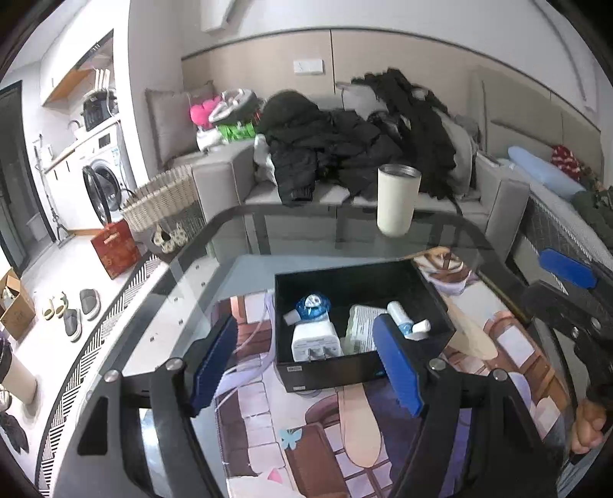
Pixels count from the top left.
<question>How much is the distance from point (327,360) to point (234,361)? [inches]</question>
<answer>about 5.4 in</answer>
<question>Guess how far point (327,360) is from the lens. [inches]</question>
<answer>about 7.3 in</answer>
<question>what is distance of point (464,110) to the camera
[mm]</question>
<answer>about 1023 mm</answer>
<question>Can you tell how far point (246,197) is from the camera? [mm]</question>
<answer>about 905 mm</answer>
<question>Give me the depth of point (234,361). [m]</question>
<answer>about 0.260 m</answer>
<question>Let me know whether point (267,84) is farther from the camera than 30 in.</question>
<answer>yes</answer>
